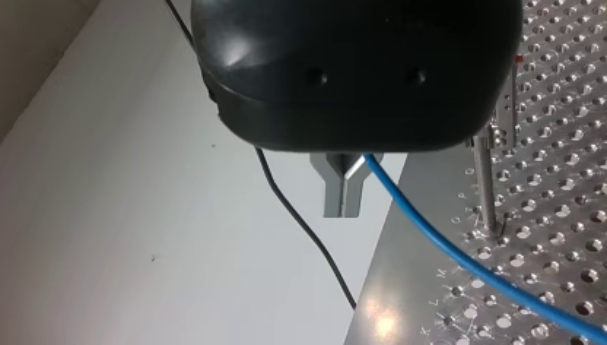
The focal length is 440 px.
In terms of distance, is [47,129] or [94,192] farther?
[47,129]

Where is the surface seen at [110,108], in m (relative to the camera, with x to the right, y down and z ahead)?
(-0.771, -0.253, 1.792)

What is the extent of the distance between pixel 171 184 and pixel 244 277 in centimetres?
45.4

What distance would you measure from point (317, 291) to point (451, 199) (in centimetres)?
78.5

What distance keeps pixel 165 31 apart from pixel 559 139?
1882 millimetres

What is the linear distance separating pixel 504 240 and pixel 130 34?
2.073 metres

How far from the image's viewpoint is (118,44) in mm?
2025

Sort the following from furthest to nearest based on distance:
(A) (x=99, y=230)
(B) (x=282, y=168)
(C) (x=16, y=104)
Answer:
(C) (x=16, y=104)
(A) (x=99, y=230)
(B) (x=282, y=168)

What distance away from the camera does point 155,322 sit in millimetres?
1190

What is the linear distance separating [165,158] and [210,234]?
0.387 meters

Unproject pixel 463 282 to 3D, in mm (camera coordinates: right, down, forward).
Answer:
(105, 72, 288)

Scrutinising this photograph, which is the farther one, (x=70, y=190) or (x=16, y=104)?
(x=16, y=104)

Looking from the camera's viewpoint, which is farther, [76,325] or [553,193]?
[76,325]

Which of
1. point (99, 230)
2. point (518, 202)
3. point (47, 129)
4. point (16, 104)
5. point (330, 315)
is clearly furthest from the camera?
point (16, 104)

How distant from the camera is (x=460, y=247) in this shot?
30.1 cm

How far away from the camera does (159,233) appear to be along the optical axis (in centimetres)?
134.5

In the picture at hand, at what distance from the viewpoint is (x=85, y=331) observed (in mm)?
1274

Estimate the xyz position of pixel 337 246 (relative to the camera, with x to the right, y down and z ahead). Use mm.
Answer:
(85, 183, 1093)

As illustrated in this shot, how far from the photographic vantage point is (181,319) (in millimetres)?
1162

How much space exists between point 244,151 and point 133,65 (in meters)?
0.831

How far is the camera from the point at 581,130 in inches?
12.18

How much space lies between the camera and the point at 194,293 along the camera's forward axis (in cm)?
118.6

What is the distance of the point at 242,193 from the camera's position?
4.245 ft
